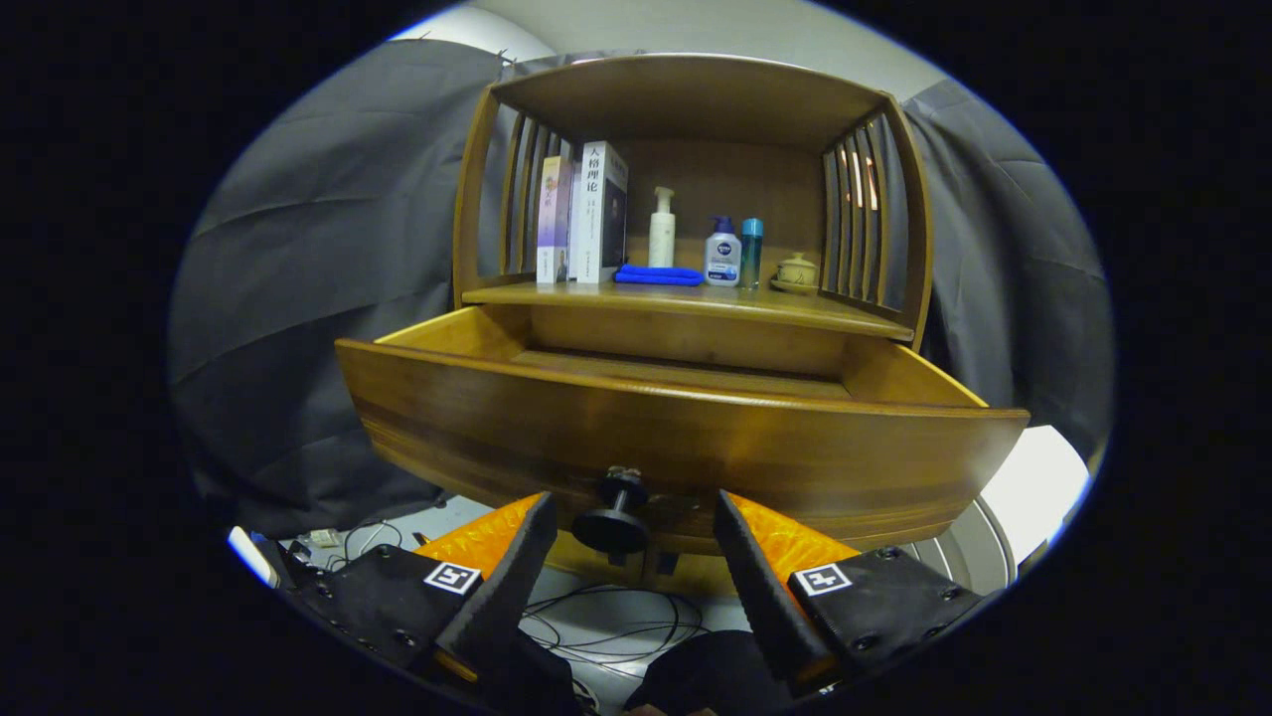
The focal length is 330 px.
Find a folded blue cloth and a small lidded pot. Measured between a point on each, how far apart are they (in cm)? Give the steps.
Folded blue cloth: pixel (657, 274), depth ~ 48.1 cm
Small lidded pot: pixel (795, 272), depth ~ 49.5 cm
Gap across the image ~ 24.2 cm
Depth gap = 49.5 - 48.1 = 1.4 cm
Distance = sqrt(gap across the image**2 + depth gap**2) = sqrt(24.2**2 + 1.4**2) = 24.2 cm
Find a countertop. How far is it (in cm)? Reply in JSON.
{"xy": [695, 302], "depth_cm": 30.9}
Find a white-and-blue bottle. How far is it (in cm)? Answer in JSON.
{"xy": [722, 255], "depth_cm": 50.0}
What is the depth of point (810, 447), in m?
0.125
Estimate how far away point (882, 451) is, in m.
0.119
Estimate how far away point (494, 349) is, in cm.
40.7
